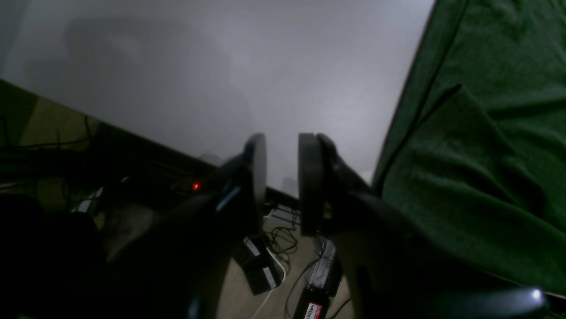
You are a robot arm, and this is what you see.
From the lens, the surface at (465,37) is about 18.1 cm away.
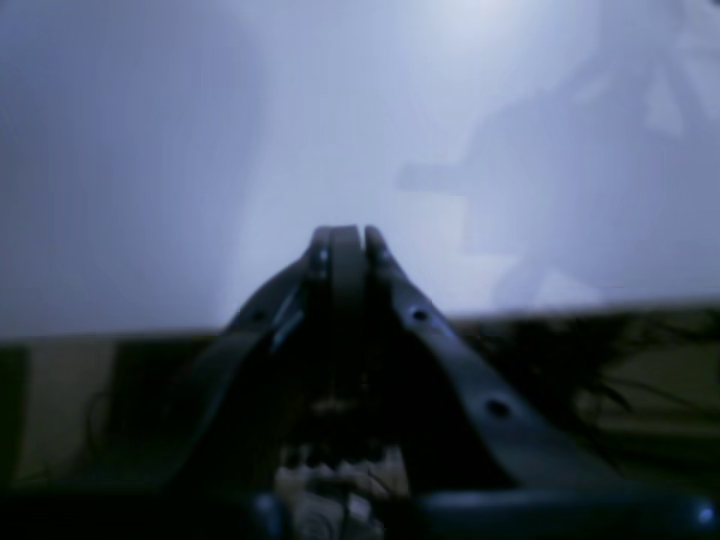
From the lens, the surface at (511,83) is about 24.1 cm away.
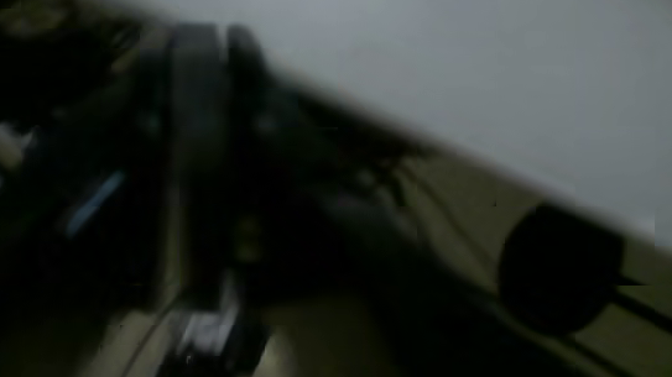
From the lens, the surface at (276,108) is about 9.0 cm away.
